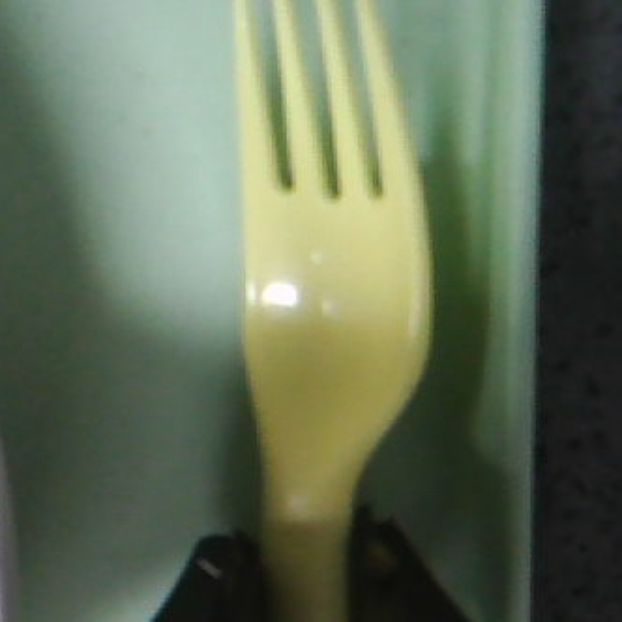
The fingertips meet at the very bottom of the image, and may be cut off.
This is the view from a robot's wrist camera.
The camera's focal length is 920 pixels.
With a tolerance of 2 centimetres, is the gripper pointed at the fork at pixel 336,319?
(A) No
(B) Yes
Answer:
(A) No
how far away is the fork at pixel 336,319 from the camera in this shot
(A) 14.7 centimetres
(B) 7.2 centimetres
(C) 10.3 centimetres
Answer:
(C) 10.3 centimetres
